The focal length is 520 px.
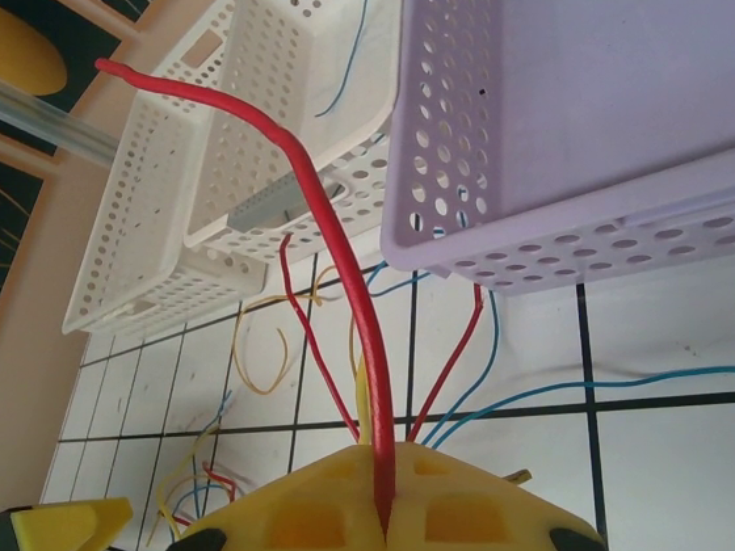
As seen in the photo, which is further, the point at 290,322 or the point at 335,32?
the point at 335,32

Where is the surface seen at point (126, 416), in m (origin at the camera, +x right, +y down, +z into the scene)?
(-0.257, 0.150, 0.550)

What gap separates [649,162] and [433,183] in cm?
9.6

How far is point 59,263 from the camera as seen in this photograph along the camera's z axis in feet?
2.645

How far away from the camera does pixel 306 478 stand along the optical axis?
0.252ft

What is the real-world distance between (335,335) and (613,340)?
18.3 centimetres

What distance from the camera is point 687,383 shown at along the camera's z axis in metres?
0.191

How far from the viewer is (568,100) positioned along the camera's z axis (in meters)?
0.272

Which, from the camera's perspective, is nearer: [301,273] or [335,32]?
[301,273]

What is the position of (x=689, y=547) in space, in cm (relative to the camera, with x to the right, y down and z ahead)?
(11.1, 9.3, 17.3)

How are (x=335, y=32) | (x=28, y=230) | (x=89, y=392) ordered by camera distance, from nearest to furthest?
(x=335, y=32) → (x=89, y=392) → (x=28, y=230)

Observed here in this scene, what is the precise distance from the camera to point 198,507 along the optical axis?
0.395m

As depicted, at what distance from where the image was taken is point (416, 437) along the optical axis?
0.271 metres

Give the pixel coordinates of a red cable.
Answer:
(336, 224)

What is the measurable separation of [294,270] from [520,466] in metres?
0.239

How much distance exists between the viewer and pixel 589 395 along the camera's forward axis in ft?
0.705

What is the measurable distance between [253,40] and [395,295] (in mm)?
299

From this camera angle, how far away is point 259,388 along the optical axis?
391 mm
